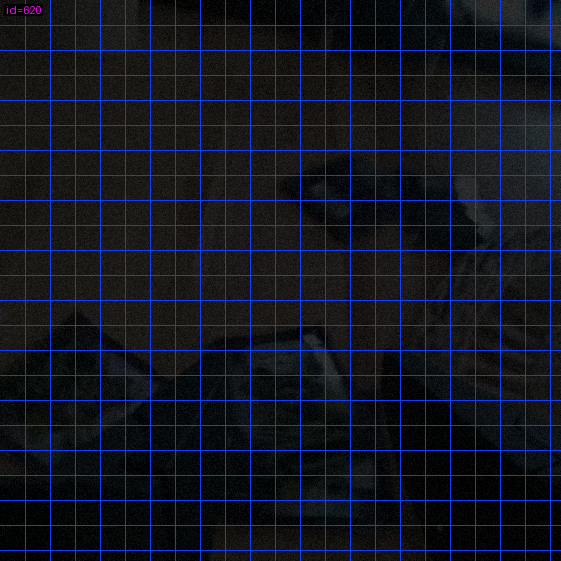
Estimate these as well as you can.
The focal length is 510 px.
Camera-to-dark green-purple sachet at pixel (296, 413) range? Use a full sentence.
The camera is 23.0 centimetres from the dark green-purple sachet at pixel (296, 413).
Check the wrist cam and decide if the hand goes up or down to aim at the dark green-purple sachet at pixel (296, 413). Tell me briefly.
The answer is down.
